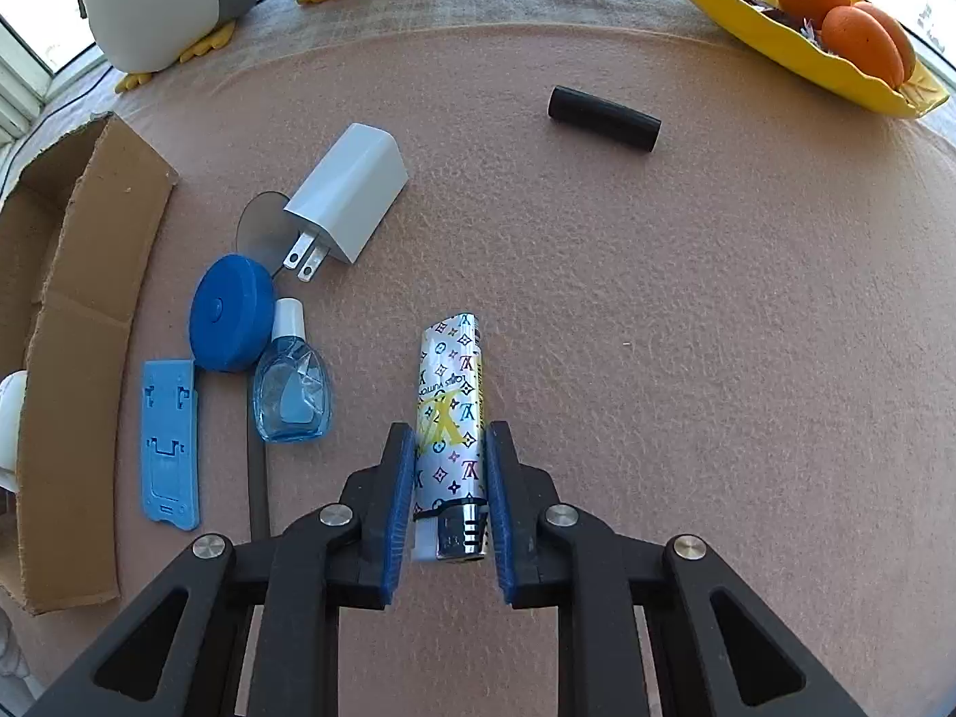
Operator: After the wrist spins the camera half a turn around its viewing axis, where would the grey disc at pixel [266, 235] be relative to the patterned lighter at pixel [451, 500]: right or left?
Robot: Right.
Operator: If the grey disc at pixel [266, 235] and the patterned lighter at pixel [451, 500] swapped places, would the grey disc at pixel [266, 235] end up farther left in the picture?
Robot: No.
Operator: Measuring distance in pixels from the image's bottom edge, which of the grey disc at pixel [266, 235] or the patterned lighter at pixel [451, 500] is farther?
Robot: The grey disc.
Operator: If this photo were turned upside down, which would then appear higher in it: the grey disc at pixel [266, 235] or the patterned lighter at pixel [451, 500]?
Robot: The patterned lighter.
